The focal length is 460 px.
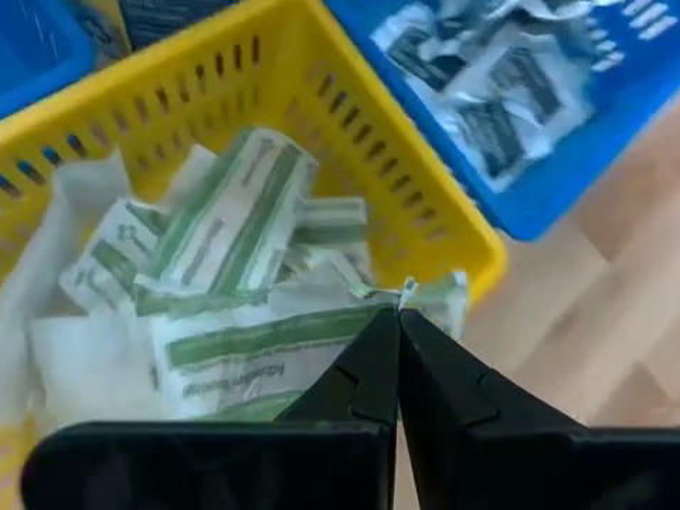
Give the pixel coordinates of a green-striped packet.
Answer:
(432, 291)

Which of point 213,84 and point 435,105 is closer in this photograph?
point 213,84

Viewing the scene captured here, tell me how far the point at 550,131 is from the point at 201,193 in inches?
5.74

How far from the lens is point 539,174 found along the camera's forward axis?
0.181 metres

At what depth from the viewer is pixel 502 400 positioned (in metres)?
0.064

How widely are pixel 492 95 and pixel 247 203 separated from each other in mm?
112

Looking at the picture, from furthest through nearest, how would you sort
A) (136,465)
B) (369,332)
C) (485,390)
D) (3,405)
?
(3,405)
(369,332)
(485,390)
(136,465)

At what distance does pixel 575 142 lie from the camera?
18.7 cm

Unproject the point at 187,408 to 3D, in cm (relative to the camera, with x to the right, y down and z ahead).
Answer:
(-4.3, 4.3, 13.0)

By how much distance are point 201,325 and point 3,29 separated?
0.134 m

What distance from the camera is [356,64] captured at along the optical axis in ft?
0.466

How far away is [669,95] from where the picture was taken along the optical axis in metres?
0.178

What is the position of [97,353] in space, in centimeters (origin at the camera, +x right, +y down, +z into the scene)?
(-6.7, 2.7, 12.9)

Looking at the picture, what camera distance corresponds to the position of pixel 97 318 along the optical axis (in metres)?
0.129

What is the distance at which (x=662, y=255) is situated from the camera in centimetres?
23.4

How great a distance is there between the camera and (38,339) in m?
0.126

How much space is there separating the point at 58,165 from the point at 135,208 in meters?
0.023

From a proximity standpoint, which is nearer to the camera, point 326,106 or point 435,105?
point 326,106
